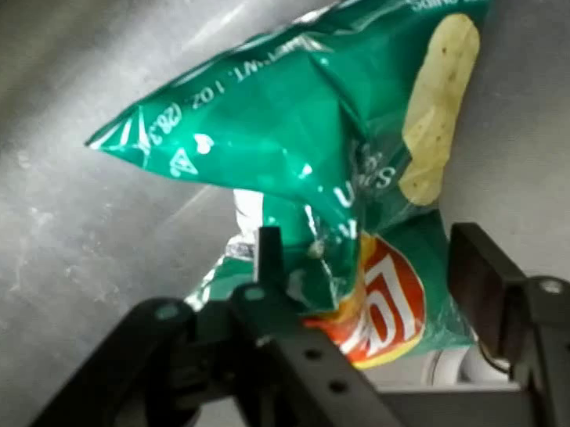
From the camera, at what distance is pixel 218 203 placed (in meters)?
0.23

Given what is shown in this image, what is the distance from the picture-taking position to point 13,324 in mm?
258

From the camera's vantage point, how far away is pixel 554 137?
0.21m

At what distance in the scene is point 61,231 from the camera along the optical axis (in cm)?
24.3

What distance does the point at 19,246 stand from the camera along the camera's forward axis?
24.5 cm

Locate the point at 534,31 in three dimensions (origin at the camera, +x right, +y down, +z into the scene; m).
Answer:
(0.084, -0.061, 0.194)

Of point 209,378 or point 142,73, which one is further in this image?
point 142,73

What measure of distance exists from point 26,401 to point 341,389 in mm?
222

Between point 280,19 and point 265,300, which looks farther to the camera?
point 280,19

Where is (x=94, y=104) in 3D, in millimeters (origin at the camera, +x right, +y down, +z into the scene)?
(-73, -42, 214)

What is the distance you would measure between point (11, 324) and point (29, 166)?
0.08m

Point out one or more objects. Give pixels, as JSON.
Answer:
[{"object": "green packet", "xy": [305, 125]}]

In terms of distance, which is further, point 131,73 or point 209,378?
point 131,73

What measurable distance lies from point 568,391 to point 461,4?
0.12 meters

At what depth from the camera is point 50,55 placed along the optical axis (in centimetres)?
20.3

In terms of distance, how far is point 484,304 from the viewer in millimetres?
139

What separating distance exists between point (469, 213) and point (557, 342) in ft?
0.46

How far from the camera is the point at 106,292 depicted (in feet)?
0.85
